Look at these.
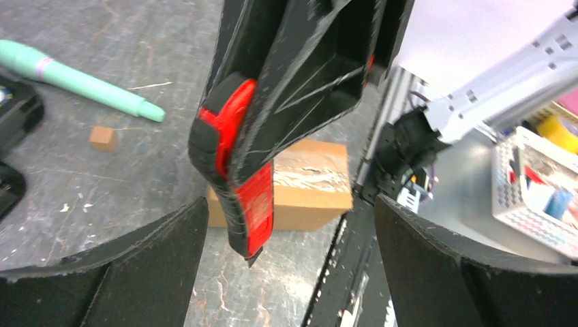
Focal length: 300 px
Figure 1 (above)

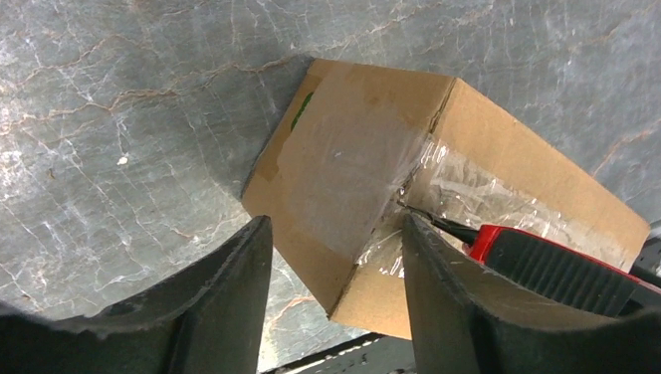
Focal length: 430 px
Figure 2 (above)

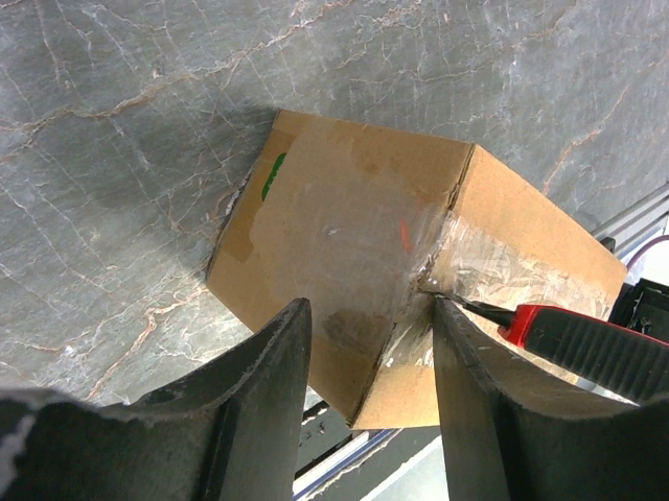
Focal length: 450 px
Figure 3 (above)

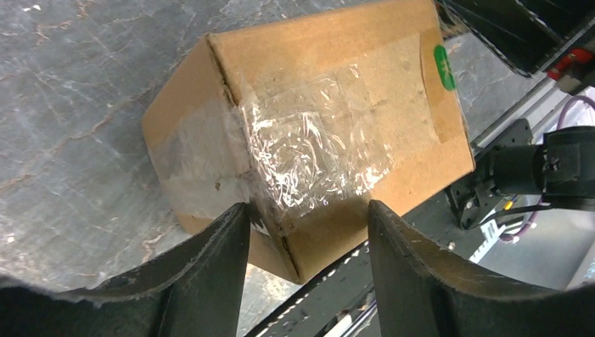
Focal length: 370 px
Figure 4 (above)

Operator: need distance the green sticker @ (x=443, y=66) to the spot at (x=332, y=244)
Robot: Around 104 millimetres.
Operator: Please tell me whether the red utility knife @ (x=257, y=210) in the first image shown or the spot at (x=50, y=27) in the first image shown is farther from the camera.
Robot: That would be the spot at (x=50, y=27) in the first image shown.
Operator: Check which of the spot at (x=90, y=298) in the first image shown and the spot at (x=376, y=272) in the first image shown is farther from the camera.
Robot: I'd go with the spot at (x=376, y=272) in the first image shown.
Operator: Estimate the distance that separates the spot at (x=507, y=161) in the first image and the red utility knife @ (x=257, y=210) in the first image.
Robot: Best guess: 669 millimetres.
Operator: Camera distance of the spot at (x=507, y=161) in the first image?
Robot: Maybe 634 millimetres.
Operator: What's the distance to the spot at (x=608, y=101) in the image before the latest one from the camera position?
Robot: 413 millimetres.
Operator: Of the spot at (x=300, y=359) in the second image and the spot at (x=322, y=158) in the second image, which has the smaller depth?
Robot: The spot at (x=322, y=158) in the second image is nearer the lens.
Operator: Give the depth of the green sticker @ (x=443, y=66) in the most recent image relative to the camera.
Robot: 175 millimetres.
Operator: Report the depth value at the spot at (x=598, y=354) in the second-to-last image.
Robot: The depth is 121 millimetres.
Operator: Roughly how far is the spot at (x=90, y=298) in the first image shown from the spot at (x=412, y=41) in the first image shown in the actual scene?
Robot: They're about 775 millimetres apart.
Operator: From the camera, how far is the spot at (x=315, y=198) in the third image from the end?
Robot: The camera is 175 millimetres from the spot at (x=315, y=198) in the third image from the end.
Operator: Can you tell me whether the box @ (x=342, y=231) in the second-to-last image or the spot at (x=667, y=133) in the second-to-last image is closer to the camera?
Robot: The nearer one is the box @ (x=342, y=231) in the second-to-last image.
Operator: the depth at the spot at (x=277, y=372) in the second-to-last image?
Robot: The depth is 95 millimetres.
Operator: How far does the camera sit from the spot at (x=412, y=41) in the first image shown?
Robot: The camera is 691 millimetres from the spot at (x=412, y=41) in the first image shown.
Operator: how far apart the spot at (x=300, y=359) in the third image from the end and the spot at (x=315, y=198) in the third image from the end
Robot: 178 millimetres or so.
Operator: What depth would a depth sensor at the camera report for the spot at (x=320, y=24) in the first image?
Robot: Roughly 101 millimetres.
